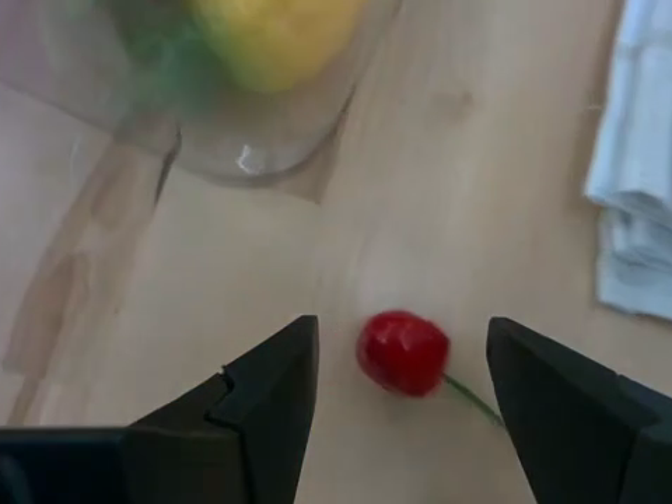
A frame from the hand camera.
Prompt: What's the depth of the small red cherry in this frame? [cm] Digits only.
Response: 11.2

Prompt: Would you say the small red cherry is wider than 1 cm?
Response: yes

